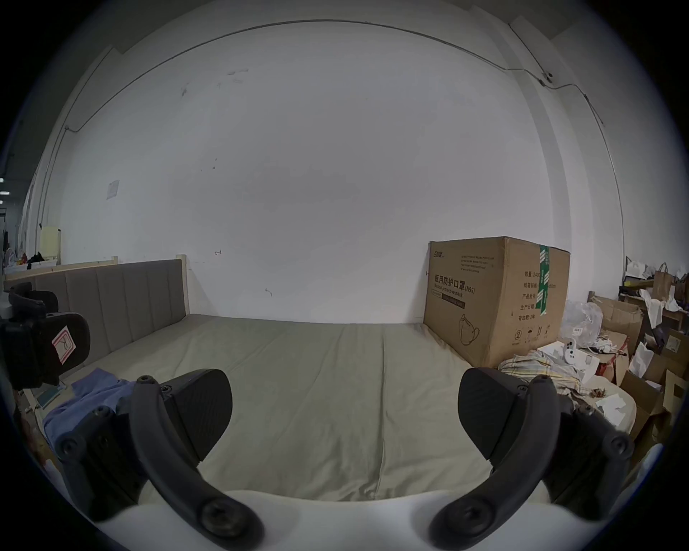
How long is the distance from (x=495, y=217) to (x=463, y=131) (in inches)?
25.68

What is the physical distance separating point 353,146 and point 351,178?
0.210 meters

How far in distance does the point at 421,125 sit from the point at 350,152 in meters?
0.535

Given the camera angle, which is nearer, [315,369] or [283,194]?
[315,369]

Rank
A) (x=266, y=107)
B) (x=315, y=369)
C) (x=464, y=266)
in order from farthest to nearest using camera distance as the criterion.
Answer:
(x=266, y=107), (x=464, y=266), (x=315, y=369)

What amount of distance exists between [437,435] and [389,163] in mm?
1248

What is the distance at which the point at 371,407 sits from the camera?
0.461 metres

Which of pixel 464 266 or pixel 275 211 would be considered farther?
pixel 275 211

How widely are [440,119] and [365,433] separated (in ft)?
5.461

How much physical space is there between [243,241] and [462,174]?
1.423 metres

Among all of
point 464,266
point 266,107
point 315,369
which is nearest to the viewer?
point 315,369

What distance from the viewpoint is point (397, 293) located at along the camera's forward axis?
3.793 feet

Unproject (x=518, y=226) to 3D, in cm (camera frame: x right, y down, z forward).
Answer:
(129.3, -36.4, 112.0)

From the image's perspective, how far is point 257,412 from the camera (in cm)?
40.3

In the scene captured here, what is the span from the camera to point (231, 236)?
3.453 feet

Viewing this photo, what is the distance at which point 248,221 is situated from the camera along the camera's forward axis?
1050 millimetres

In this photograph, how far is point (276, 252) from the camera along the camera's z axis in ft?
3.557

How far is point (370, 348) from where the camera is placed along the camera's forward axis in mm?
824

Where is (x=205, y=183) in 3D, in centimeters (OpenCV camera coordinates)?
(-86.6, -57.4, 99.4)

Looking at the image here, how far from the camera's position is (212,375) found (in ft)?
0.235

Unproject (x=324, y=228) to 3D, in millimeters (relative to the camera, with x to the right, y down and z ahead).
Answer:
(-109, -259, 1086)

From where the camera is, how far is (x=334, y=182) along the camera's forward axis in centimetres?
105.7
